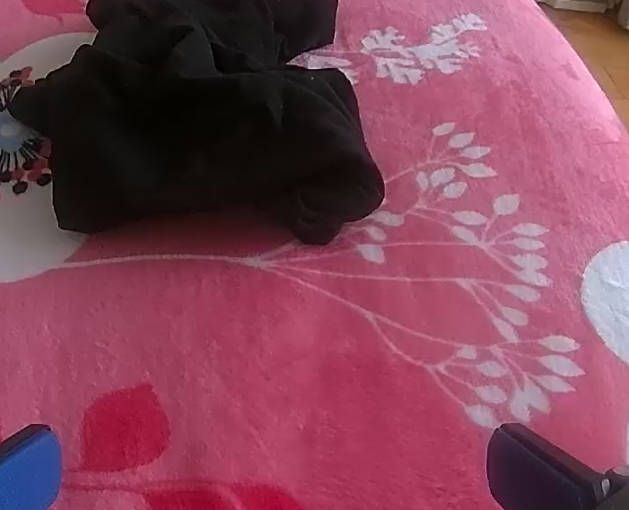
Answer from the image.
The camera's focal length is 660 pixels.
Can you tell how far the spot at pixel (371, 361) is from the camera?
A. 346 millimeters
B. 206 millimeters
A
Is the spot at pixel (22, 104) more than 800 millimeters from where the picture was taken?
A. Yes
B. No
B
Work out how far the spot at pixel (349, 231) is from the camera's viewpoint.
A. 398 millimeters
B. 661 millimeters
A
From where this photo was taken, how far away is the spot at pixel (625, 444)?
A. 318 millimeters
B. 148 millimeters
A
Depth to the spot at pixel (159, 390), please.
A. 481 millimeters
B. 223 millimeters
C. 706 millimeters
D. 328 millimeters
D
depth of the spot at pixel (118, 345)
A. 341 millimeters
B. 172 millimeters
C. 243 millimeters
D. 480 millimeters
A
